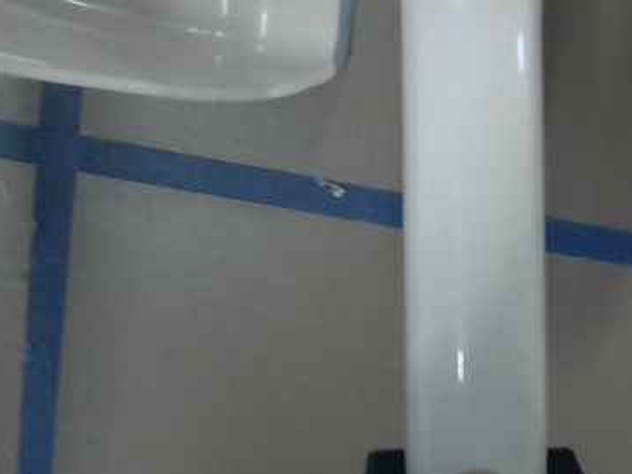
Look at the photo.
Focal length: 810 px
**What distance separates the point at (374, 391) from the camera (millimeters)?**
Approx. 233 millimeters.

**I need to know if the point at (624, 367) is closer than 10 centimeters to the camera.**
No.

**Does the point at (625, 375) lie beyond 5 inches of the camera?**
Yes.

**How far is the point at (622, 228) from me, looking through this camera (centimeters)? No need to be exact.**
Approx. 21 centimeters.

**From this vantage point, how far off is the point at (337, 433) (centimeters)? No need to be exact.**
Approx. 24 centimeters.

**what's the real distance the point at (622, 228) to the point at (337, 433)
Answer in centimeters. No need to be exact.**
Approx. 10 centimeters.

